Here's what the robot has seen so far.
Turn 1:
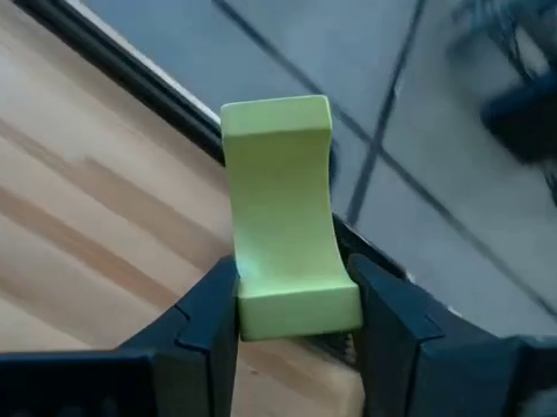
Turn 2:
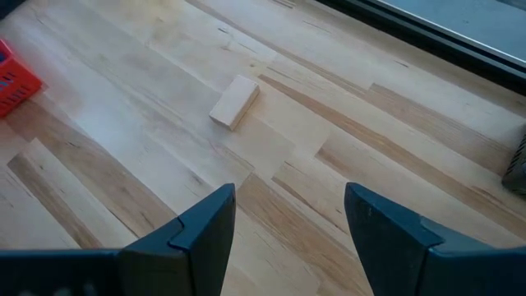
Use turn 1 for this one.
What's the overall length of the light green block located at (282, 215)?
~0.062 m

